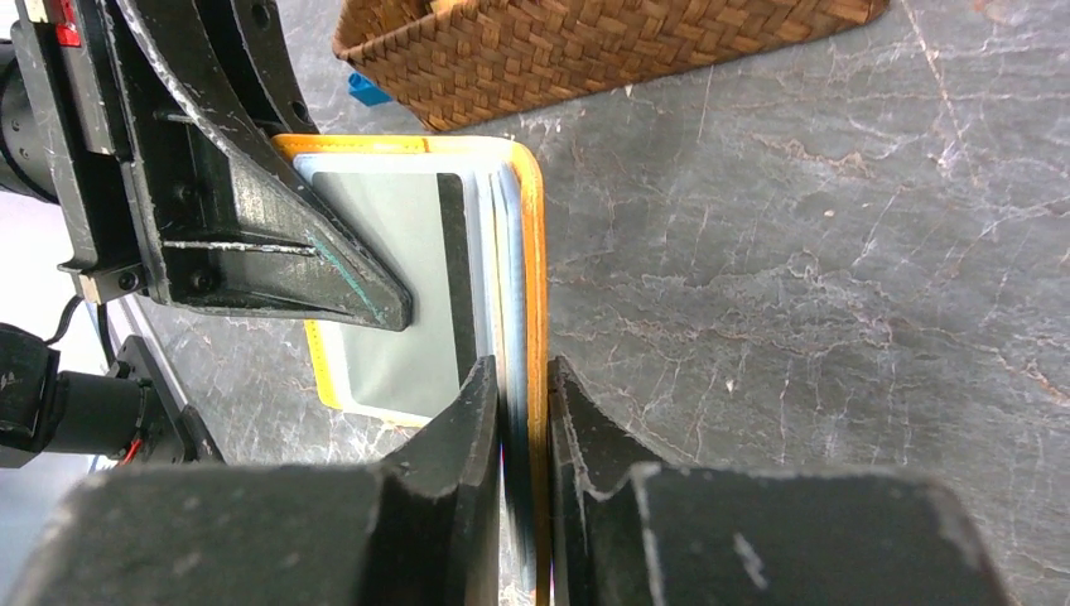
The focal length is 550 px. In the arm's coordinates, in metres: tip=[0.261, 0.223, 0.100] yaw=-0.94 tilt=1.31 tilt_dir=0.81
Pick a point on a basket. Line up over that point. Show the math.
Basket: at (481, 59)
Going straight down, the gripper lands at: (649, 415)
Gap right in the image ≈ -0.057 m
Gap up in the image ≈ 0.176 m
Image right, in the arm's axes = (cos(yaw), sin(yaw)) = (cos(-0.94), sin(-0.94)) = (0.590, -0.808)
Image up, in the arm's axes = (-sin(yaw), cos(yaw)) = (0.808, 0.590)
Move = gap right * image right + gap up * image up = -0.057 * (0.590, -0.808) + 0.176 * (0.808, 0.590) = (0.109, 0.150) m
Goal = tip + move = (0.261, 0.223) + (0.109, 0.150) = (0.370, 0.373) m
Length of the move = sqrt(0.109^2 + 0.150^2) = 0.185 m
Lined up before moving (within 0.02 m)? 0.185 >= 0.02, so no
